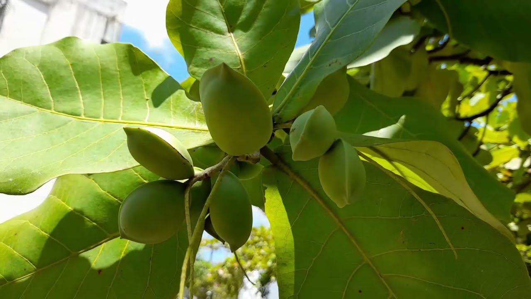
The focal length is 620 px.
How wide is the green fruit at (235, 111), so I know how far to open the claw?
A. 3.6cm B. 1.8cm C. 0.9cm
A.
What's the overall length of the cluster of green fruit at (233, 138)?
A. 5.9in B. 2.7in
A.
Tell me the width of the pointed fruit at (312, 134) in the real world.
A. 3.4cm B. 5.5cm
A.
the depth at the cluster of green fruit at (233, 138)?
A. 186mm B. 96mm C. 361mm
C.
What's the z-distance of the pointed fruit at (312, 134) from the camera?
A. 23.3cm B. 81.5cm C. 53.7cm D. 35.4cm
D.
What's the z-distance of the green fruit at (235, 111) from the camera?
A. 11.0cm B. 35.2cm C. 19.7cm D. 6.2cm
B.
